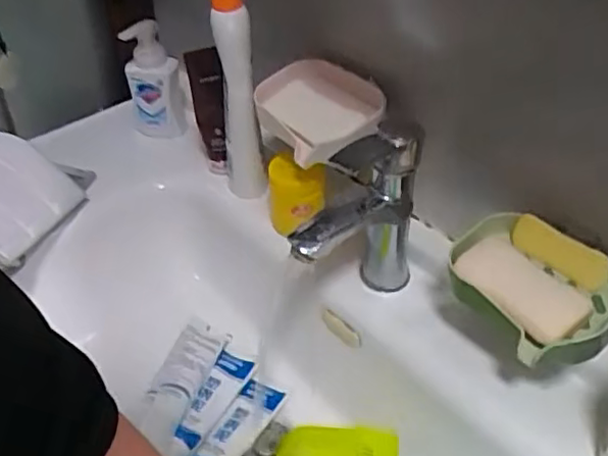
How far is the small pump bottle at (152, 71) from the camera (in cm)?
82.6
